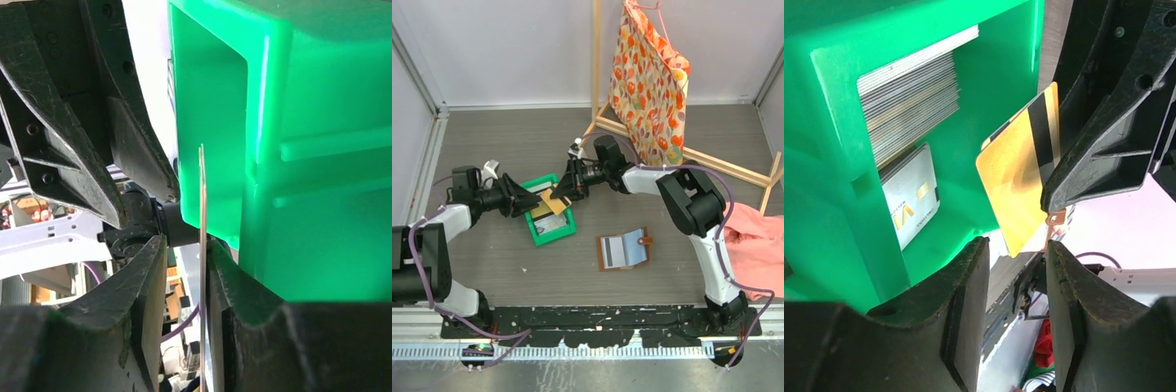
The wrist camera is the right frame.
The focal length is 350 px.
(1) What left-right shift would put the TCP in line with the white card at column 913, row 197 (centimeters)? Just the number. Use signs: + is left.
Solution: 6
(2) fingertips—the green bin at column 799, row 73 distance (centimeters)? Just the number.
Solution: 10
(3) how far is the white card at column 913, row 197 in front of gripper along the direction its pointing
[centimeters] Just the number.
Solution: 6
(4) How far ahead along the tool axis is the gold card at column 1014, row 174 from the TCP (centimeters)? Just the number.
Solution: 3
